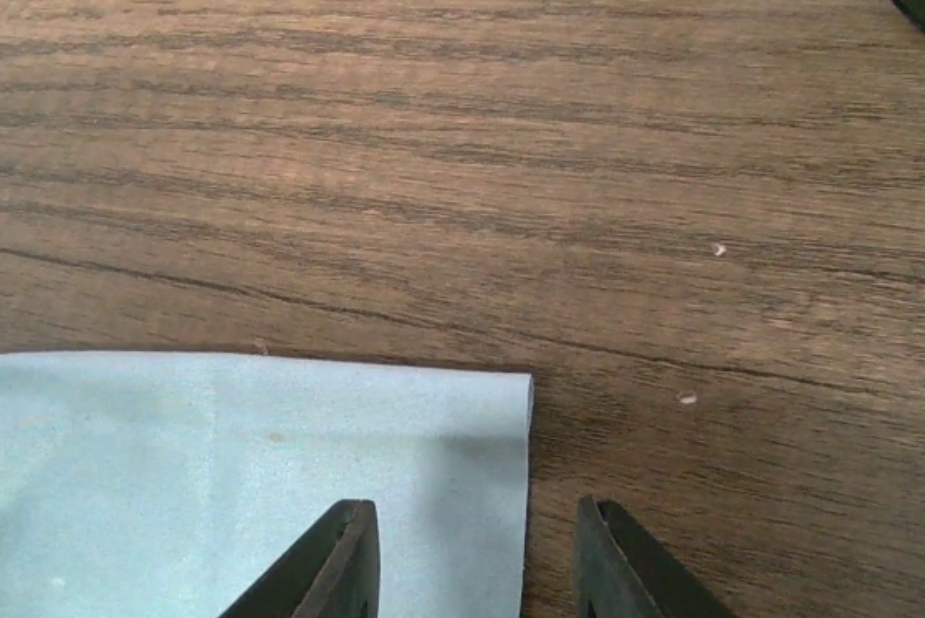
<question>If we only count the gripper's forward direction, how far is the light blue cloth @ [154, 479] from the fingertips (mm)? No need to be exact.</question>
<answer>30 millimeters</answer>
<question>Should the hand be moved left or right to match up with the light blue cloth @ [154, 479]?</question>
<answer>left</answer>
